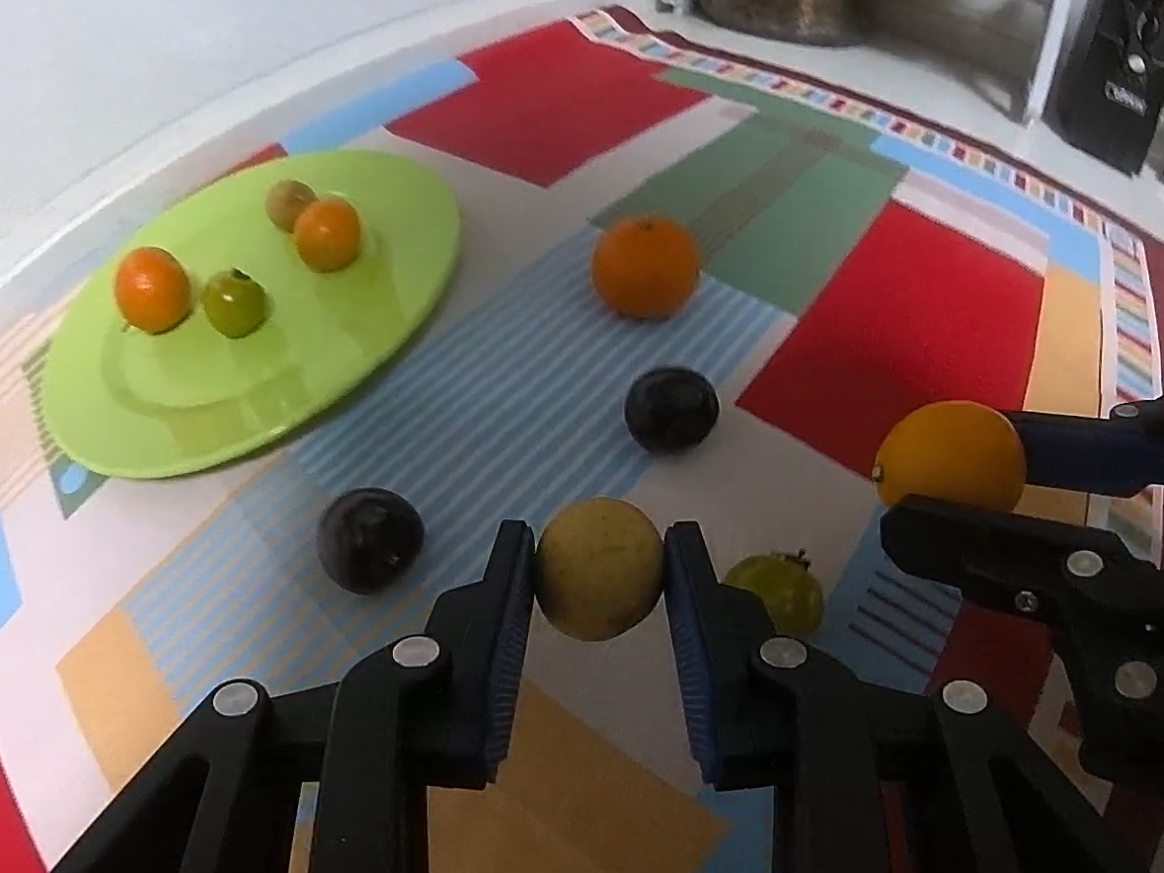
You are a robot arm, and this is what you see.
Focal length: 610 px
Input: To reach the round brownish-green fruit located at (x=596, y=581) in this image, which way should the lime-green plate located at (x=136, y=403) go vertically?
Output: down
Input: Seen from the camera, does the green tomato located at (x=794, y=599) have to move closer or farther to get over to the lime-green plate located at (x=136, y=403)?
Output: farther
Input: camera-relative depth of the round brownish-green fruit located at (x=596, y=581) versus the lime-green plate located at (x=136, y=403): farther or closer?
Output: closer
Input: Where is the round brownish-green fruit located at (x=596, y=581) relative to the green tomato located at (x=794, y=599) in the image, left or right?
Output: left
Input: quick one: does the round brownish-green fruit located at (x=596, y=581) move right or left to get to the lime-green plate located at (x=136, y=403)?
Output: left
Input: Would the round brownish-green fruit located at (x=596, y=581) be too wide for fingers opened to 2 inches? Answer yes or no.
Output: no
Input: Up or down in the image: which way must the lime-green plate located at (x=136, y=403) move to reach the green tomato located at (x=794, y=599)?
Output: down
